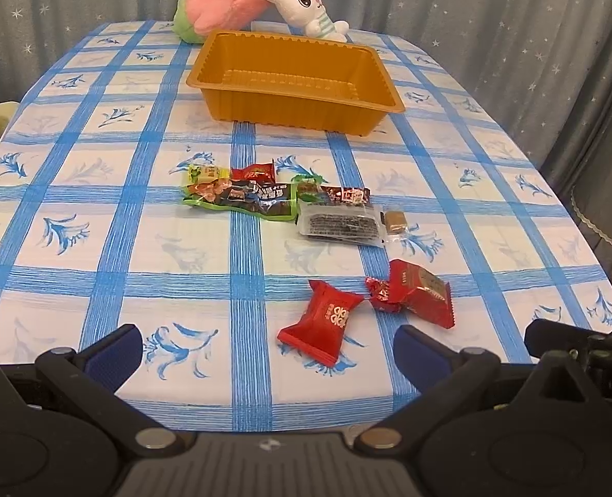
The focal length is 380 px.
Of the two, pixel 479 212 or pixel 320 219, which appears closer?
pixel 320 219

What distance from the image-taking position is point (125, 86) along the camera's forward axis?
0.516 m

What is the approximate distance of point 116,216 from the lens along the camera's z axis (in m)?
0.344

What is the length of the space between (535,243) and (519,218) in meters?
0.043

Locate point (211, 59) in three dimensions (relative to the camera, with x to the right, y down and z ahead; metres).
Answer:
(-0.132, -0.275, 0.498)

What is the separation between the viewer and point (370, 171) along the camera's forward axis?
45.8 cm

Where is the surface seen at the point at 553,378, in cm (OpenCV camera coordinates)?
(6.3, 3.3, 7.9)

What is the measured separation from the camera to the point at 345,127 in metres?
0.492

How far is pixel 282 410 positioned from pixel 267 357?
0.141 ft

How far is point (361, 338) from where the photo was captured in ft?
0.993

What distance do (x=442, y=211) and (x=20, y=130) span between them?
567 millimetres

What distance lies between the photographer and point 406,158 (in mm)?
493

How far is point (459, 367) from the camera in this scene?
96 millimetres

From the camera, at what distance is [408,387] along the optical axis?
0.278 meters

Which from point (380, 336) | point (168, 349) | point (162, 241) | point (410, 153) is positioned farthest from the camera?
point (410, 153)

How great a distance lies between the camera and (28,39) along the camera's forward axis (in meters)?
0.727

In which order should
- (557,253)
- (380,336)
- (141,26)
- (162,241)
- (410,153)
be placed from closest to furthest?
1. (380,336)
2. (162,241)
3. (557,253)
4. (410,153)
5. (141,26)

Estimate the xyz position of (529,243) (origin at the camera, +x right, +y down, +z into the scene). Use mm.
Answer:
(277, -4, 418)

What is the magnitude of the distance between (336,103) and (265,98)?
8.8 cm

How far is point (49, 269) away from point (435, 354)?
321 mm

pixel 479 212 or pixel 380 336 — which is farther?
pixel 479 212

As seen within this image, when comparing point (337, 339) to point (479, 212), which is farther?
point (479, 212)

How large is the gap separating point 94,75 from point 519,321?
2.319 feet
